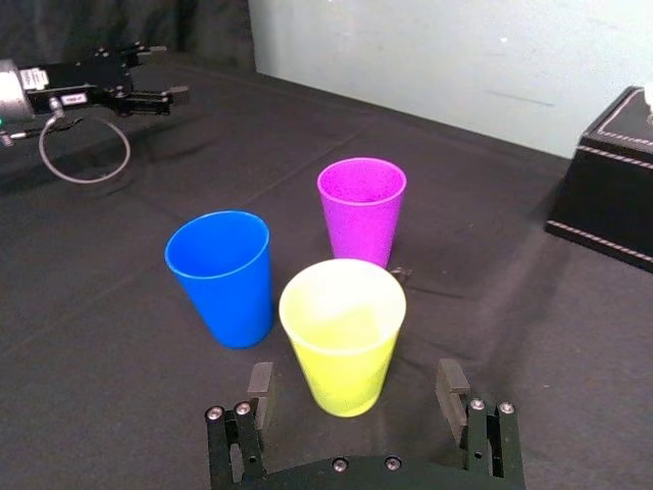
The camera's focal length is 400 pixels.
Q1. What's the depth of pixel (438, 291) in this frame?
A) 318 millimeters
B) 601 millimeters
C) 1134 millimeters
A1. A) 318 millimeters

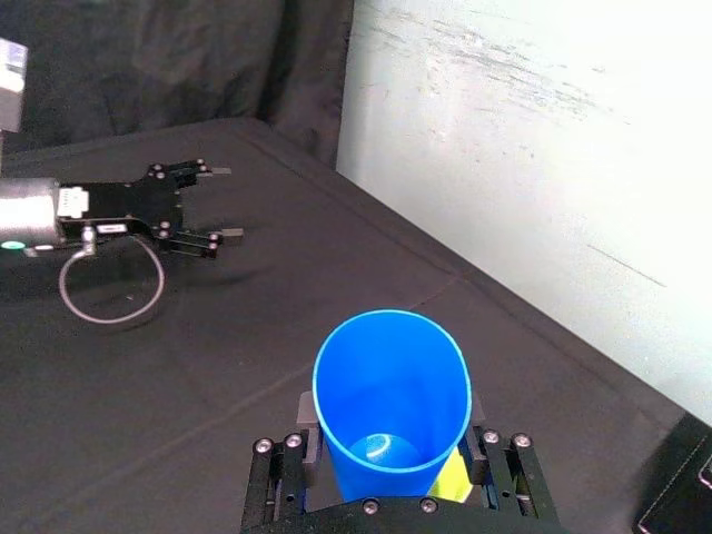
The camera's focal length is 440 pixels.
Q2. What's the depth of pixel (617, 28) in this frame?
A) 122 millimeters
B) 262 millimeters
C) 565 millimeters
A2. C) 565 millimeters

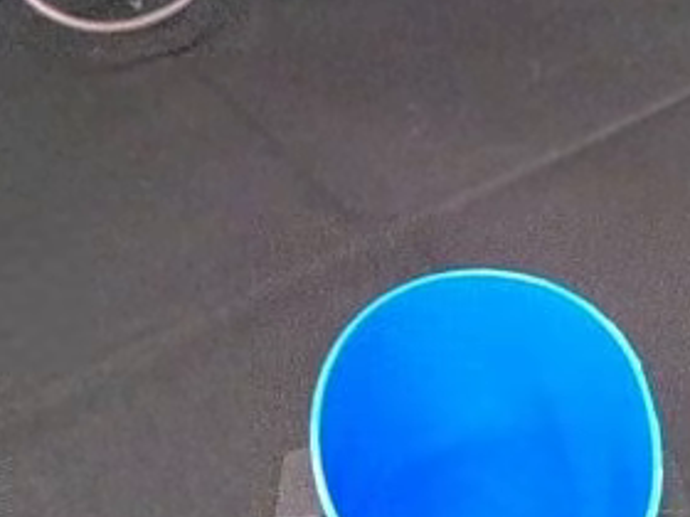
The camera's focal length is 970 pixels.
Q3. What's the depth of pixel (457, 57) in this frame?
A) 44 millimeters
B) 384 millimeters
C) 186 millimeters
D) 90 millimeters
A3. B) 384 millimeters

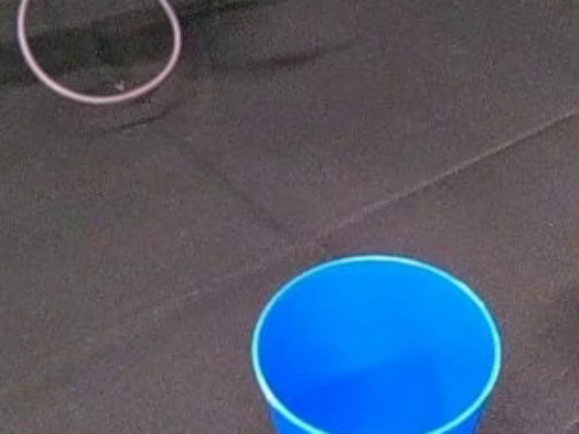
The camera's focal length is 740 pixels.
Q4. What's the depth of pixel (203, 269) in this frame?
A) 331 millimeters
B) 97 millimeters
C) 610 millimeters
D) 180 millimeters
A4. A) 331 millimeters

